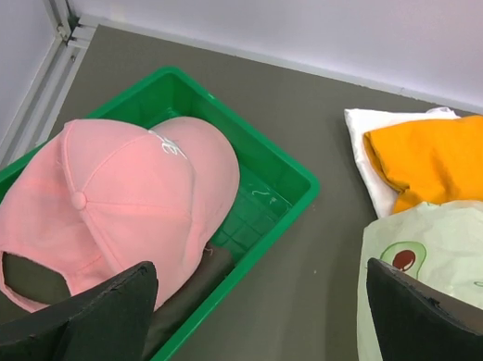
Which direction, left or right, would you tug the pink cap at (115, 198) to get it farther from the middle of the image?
left
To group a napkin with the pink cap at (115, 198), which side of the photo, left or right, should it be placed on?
left
